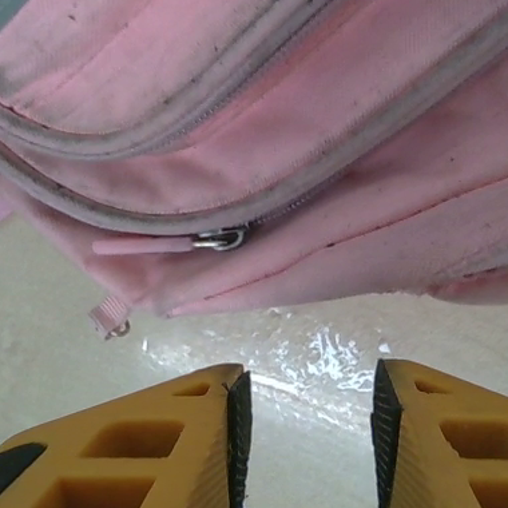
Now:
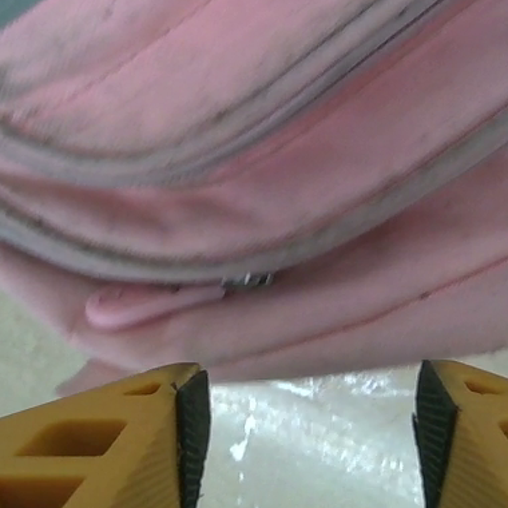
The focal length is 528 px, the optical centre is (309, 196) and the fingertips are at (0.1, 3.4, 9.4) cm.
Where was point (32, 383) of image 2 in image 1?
[12, 379]
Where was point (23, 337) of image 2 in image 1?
out of view
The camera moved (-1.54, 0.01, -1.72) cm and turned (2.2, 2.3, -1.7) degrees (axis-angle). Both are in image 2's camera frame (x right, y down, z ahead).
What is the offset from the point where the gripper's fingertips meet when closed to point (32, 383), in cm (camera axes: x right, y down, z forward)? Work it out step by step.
Match in image 1: (12, 379)
Lens distortion: small
With the camera's turn undone = (12, 379) rotated by (-2.2, -2.3, 1.7) degrees = (-27, 397)
Disparity in x = -27 − 32 = -59 px
Pixels from centre = -27 − 309 = -336 px
Depth = (focal length × move right − pixels from centre × move ahead) ÷ disparity = (528 × (-1.54) − (-336) × (-1.72)) ÷ (-59) = (-813.12 − 577.92) ÷ (-59) = -1391.04 ÷ (-59) = 23.6 cm
Right of the camera = (x − centre x) × depth ÷ focal length = (32 − 309) × 23.6 ÷ 528 = -12.4 cm
Down from the camera = (y − centre y) × depth ÷ focal length = (383 − 196) × 23.6 ÷ 528 = 8.4 cm
From the fingertips = (right, down, depth) − fingertips = (-12.4, 8.4, 23.6) − (0.1, 3.4, 9.4) = (-12.5, 5.0, 14.2) cm
Between the fingers? no
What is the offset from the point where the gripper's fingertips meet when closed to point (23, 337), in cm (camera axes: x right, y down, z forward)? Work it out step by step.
Match in image 1: out of view, so can't triangulate
Depth ≈ 23.1 cm
Right of the camera ≈ -12.7 cm
Down from the camera ≈ 6.3 cm
From the fingertips = (right, down, depth) − fingertips = (-12.7, 6.3, 23.1) − (0.1, 3.4, 9.4) = (-12.8, 2.9, 13.7) cm
Between the fingers? no
